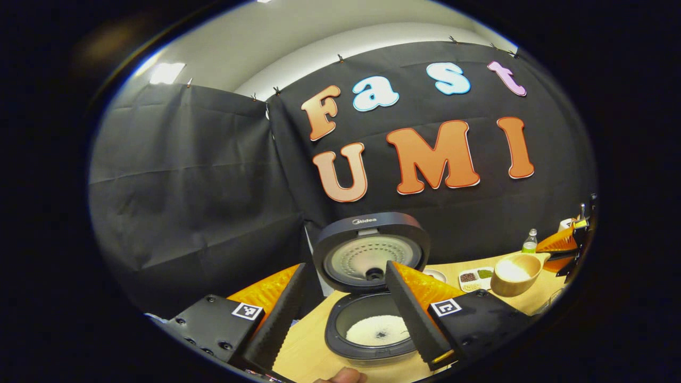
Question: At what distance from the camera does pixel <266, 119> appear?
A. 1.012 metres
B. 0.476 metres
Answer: A. 1.012 metres

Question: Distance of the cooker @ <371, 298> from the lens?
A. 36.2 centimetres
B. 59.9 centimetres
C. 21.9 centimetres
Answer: A. 36.2 centimetres

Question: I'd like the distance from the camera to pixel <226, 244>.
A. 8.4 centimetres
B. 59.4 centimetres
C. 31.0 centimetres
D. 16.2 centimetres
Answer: B. 59.4 centimetres

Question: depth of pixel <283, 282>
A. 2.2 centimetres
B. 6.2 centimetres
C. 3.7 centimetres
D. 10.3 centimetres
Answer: D. 10.3 centimetres

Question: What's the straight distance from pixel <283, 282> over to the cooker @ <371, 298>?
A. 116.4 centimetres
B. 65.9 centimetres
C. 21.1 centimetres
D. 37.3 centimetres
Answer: D. 37.3 centimetres

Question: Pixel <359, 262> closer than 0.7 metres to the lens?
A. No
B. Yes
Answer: B. Yes

